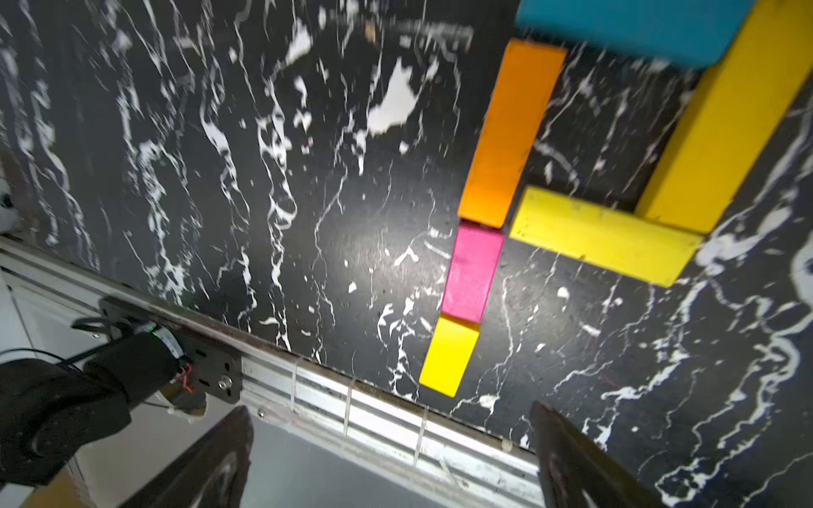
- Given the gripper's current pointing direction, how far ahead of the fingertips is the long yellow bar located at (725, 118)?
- 8.1 cm
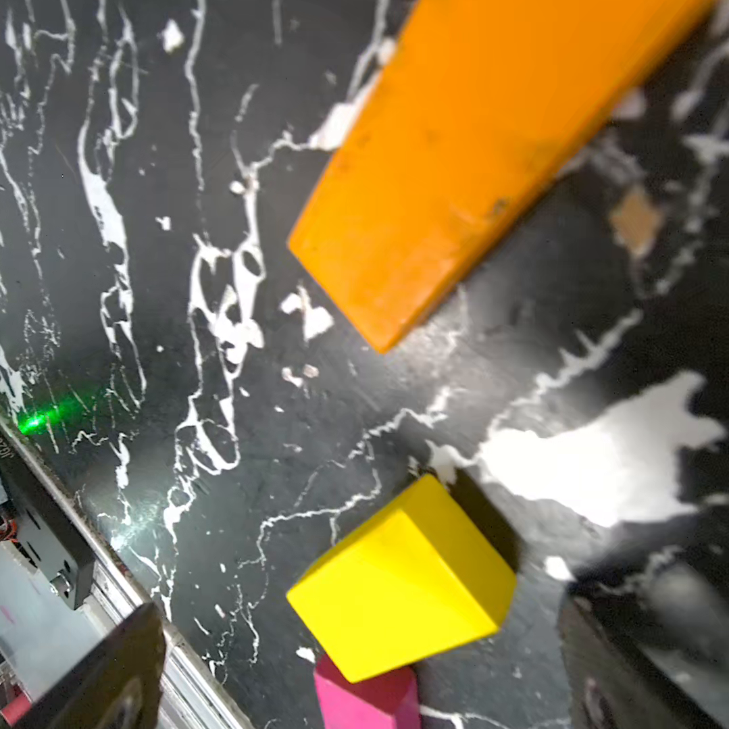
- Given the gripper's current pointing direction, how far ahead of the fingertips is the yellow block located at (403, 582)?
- 0.9 cm
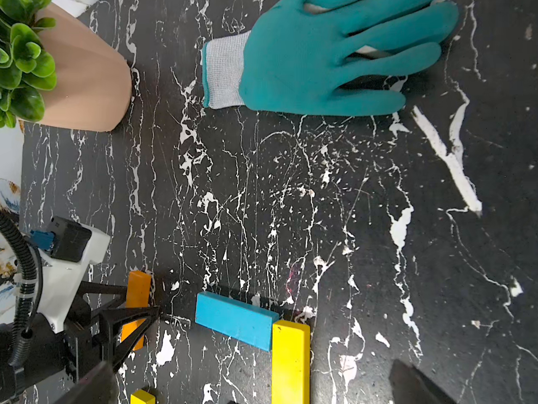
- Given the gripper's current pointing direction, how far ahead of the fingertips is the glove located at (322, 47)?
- 19.6 cm
